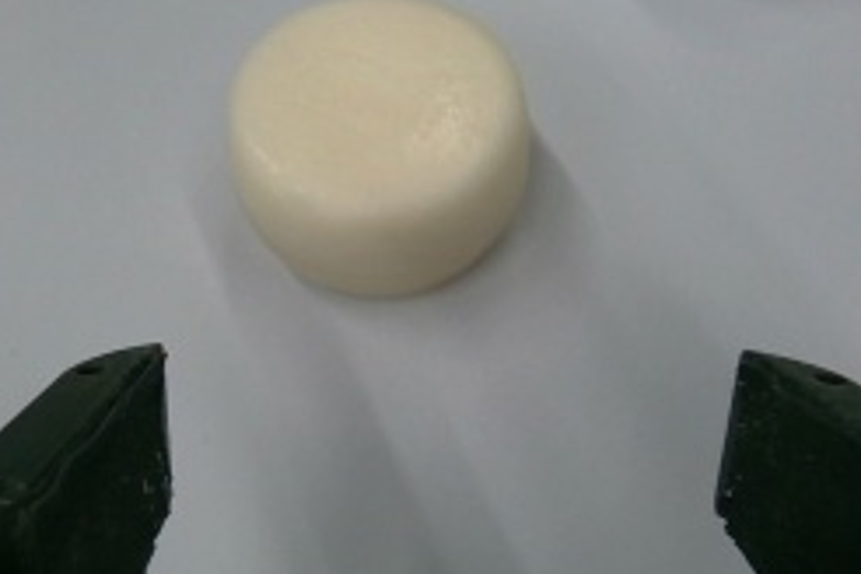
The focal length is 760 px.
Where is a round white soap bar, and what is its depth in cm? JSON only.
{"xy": [379, 103], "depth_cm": 15.3}
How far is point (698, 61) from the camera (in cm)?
19.7
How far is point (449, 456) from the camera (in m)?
0.160
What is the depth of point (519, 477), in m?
0.157
